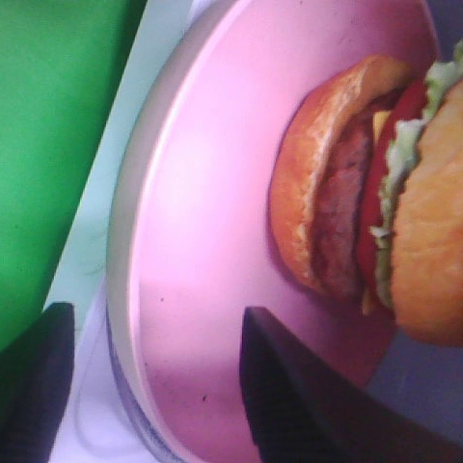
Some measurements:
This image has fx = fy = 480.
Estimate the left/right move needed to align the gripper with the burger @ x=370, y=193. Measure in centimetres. 8.4 right
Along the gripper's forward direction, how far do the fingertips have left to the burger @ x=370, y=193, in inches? 3.2
